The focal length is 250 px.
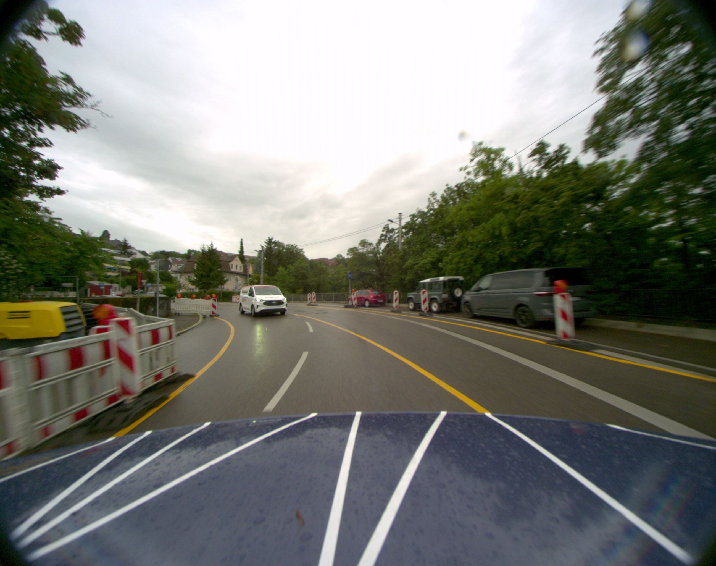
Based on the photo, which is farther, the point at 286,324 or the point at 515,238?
the point at 515,238

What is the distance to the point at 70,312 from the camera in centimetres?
612

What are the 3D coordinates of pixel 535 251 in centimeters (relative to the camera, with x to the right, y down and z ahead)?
(781, -150, 1118)

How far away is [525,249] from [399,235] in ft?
53.4

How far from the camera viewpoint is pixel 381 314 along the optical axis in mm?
15387

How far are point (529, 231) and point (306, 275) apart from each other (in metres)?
48.8

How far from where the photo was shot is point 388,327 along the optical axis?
410 inches

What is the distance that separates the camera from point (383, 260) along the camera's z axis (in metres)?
27.1

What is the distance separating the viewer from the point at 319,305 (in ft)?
81.8

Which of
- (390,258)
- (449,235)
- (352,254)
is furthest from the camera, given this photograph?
(352,254)

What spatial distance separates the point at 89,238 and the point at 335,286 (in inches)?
2011

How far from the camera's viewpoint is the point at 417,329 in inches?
378

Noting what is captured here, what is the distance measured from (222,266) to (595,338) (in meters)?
60.5

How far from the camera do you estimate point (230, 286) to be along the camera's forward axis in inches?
2377

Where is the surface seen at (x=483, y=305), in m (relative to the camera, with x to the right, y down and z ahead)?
(4.87, 0.79, 9.90)

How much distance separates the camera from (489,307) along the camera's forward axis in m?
9.58

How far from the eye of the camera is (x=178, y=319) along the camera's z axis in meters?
14.4

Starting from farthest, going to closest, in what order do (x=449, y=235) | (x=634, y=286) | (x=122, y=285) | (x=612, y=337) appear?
(x=122, y=285)
(x=449, y=235)
(x=634, y=286)
(x=612, y=337)

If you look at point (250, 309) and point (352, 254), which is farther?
point (352, 254)

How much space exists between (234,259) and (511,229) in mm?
62532

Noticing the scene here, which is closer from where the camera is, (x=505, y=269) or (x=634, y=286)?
(x=634, y=286)

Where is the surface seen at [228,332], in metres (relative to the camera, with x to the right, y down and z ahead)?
(-5.40, 1.93, 10.39)

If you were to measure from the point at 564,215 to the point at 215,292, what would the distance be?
53.6m
